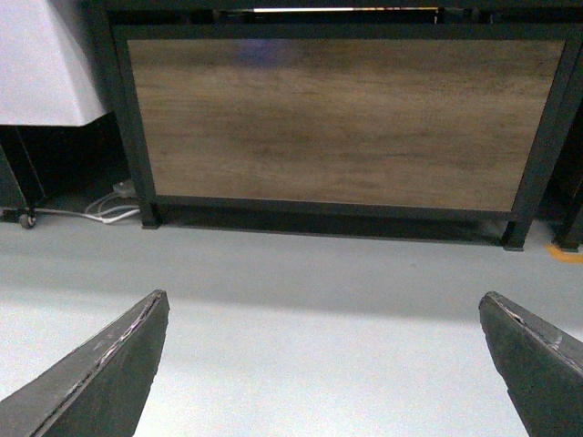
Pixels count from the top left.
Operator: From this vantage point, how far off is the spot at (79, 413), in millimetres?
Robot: 65 millimetres
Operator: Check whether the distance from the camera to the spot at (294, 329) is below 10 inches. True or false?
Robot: false
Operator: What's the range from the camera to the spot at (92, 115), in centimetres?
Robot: 89.5 centimetres
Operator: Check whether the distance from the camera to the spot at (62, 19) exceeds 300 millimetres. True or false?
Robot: true
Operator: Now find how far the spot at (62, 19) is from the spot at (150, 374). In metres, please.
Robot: 0.968 metres
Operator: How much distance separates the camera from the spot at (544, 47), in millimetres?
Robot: 733 millimetres
